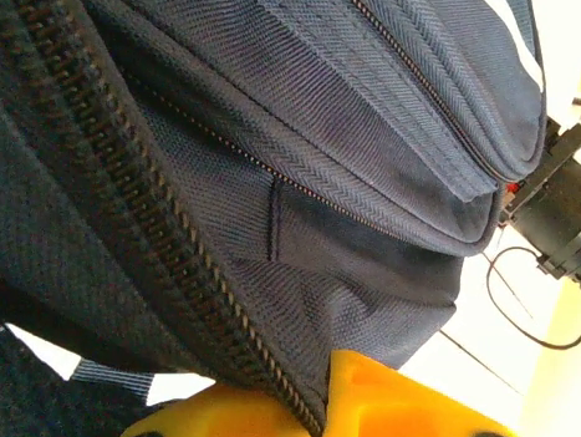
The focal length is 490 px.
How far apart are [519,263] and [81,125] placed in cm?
64.6

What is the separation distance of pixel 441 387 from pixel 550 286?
0.328 metres

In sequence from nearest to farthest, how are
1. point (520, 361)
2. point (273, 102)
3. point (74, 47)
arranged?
point (74, 47) < point (273, 102) < point (520, 361)

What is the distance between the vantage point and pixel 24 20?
2.16 inches

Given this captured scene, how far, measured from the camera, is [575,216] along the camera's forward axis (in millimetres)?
266

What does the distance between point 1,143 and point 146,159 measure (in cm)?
1.8

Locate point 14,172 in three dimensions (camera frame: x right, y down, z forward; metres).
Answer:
(-0.035, -0.006, 0.063)

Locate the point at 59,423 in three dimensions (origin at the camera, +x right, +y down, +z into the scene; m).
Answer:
(-0.034, 0.031, 0.075)

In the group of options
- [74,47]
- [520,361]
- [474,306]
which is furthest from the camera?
[520,361]

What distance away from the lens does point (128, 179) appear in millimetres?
63

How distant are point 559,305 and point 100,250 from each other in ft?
2.805

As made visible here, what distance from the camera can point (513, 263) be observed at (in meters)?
0.600

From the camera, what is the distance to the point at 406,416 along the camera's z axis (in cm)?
7.1

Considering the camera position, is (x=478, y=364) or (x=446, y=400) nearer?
(x=446, y=400)

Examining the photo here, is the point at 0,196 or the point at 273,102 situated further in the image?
the point at 273,102

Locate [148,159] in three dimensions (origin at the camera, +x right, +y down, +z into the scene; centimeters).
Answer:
(-1.8, -0.7, 6.2)

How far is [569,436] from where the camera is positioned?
742mm

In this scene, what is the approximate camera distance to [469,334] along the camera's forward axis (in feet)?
1.785

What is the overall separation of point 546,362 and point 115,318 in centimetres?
84.7

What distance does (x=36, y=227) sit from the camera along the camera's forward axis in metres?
0.067

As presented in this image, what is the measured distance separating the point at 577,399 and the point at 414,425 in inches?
33.38

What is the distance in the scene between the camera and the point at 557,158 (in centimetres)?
25.5

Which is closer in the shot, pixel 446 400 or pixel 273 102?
pixel 446 400
